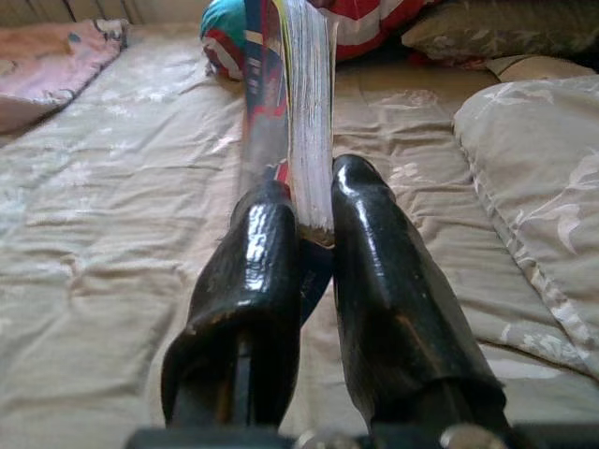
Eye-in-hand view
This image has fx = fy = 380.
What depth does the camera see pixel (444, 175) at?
Approx. 577 millimeters
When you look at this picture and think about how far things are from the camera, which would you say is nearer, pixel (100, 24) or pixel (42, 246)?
Pixel (42, 246)
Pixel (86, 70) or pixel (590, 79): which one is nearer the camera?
Pixel (590, 79)
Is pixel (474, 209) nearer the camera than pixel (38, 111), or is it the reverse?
Pixel (474, 209)
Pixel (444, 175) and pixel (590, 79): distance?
Approx. 261 millimeters
